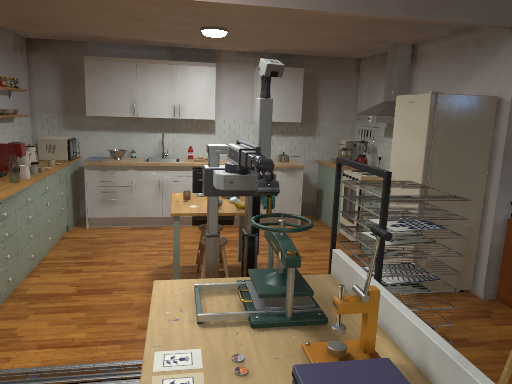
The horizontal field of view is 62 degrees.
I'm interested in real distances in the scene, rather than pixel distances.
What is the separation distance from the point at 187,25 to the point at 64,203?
2.715 m

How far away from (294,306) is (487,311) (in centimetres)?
284.9

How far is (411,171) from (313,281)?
2311mm

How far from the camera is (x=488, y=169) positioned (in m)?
3.878

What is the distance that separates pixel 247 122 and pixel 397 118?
275.6 centimetres

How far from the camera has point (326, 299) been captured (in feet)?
5.991

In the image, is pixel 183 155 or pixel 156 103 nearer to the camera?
pixel 156 103

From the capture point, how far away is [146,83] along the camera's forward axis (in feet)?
18.945

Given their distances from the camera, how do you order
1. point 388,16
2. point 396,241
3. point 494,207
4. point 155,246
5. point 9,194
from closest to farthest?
1. point 396,241
2. point 388,16
3. point 9,194
4. point 494,207
5. point 155,246

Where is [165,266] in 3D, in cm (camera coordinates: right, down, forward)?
(-95.5, 78.6, 448.1)

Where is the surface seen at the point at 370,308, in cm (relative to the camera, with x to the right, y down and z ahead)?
(36.4, 37.0, 135.0)

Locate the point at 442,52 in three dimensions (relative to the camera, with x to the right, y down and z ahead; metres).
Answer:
(1.999, -1.495, 4.553)

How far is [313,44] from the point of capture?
5.400m

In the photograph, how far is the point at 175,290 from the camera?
73.27 inches

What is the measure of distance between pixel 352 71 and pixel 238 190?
473.5cm

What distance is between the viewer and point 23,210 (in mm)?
3952

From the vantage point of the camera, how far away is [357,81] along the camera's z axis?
261.30 inches

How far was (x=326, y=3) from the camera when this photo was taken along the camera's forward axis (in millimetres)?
3188

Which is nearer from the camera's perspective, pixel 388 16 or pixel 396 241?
pixel 396 241

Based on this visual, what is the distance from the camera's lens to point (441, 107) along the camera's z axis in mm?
3656

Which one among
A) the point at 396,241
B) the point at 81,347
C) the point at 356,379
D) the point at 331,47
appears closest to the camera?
the point at 356,379

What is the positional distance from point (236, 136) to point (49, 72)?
273.4cm

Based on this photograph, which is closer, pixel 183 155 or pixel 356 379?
pixel 356 379
